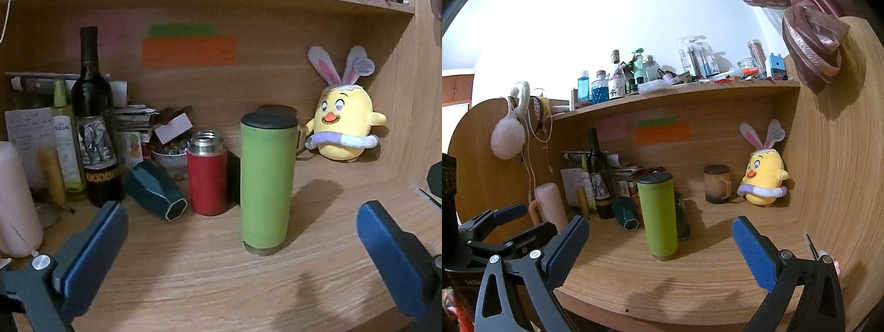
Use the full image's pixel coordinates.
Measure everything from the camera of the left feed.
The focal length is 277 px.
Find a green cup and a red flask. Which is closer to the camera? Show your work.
Green cup: at (265, 180), depth: about 30.1 cm
Red flask: at (207, 179), depth: about 39.9 cm
Compare the depths: 30.1 < 39.9
Closer to the camera: green cup
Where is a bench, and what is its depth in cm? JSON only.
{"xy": [197, 306], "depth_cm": 25.2}
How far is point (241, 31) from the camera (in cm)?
59.9
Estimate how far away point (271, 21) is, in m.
0.610
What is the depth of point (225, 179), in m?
0.418
